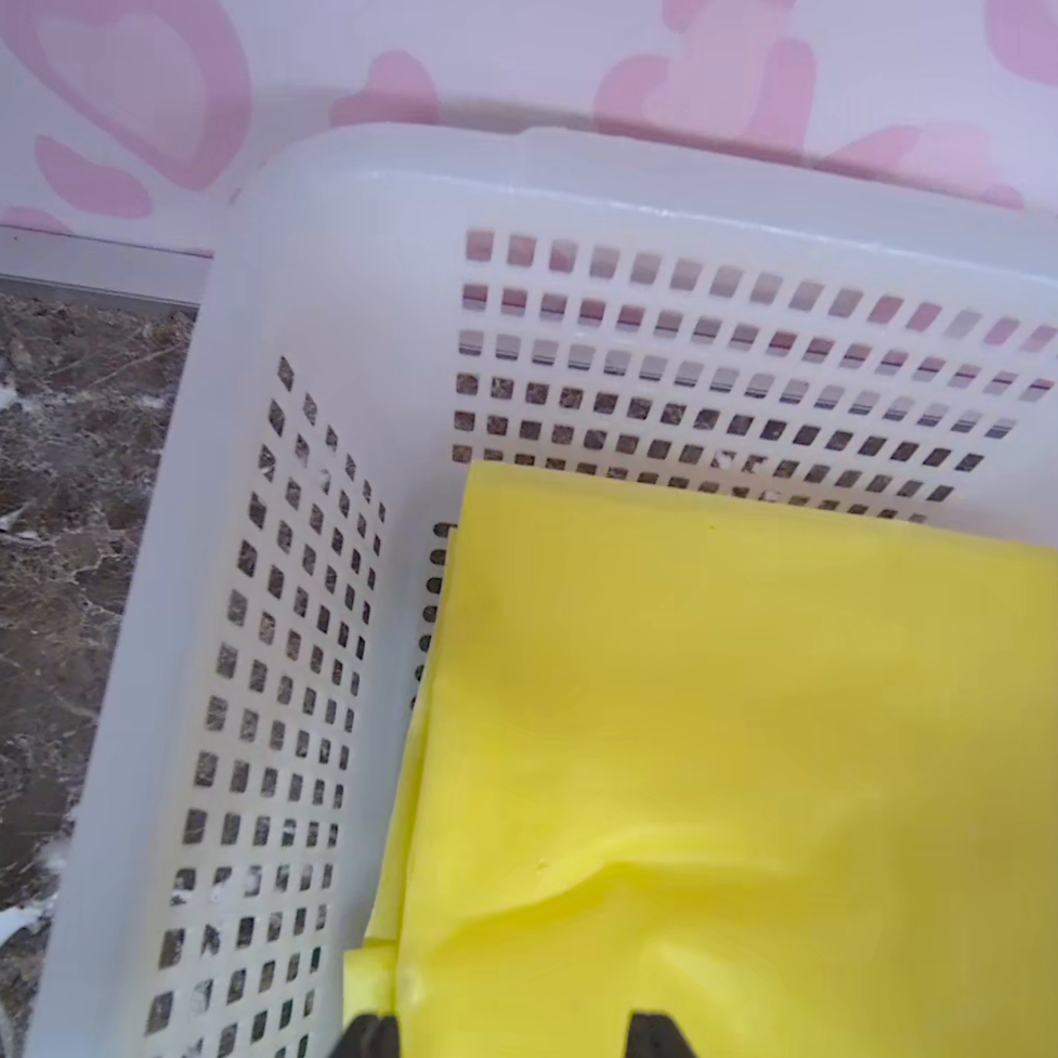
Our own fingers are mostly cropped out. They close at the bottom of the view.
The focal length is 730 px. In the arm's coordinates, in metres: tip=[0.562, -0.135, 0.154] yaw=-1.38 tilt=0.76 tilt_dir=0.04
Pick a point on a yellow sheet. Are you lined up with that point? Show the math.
Yellow sheet: pixel (741, 820)
Spot straight below the gripper: (469, 968)
Gap right in the image ≈ 0.067 m
Gap up in the image ≈ 0.032 m
Image right, in the arm's axes = (cos(yaw), sin(yaw)) = (cos(-1.38), sin(-1.38)) = (0.190, -0.982)
Image up, in the arm's axes = (-sin(yaw), cos(yaw)) = (0.982, 0.190)
Move = gap right * image right + gap up * image up = 0.067 * (0.190, -0.982) + 0.032 * (0.982, 0.190) = (0.044, -0.060) m
New position = tip + move = (0.562, -0.135) + (0.044, -0.060) = (0.606, -0.195) m
Length of the move = sqrt(0.044^2 + (-0.060)^2) = 0.074 m
Lined up (within 0.02 m)? 0.074 >= 0.02, so no
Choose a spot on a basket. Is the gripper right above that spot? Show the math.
Basket: pixel (567, 301)
Spot straight below the gripper: (469, 968)
Gap right in the image ≈ 0.020 m
Gap up in the image ≈ 0.149 m
Image right, in the arm's axes = (cos(yaw), sin(yaw)) = (cos(-1.38), sin(-1.38)) = (0.190, -0.982)
Image up, in the arm's axes = (-sin(yaw), cos(yaw)) = (0.982, 0.190)
Move = gap right * image right + gap up * image up = 0.020 * (0.190, -0.982) + 0.149 * (0.982, 0.190) = (0.150, 0.009) m
New position = tip + move = (0.562, -0.135) + (0.150, 0.009) = (0.712, -0.126) m
Length of the move = sqrt(0.150^2 + 0.009^2) = 0.150 m
Lined up (within 0.02 m)? 0.150 >= 0.02, so no
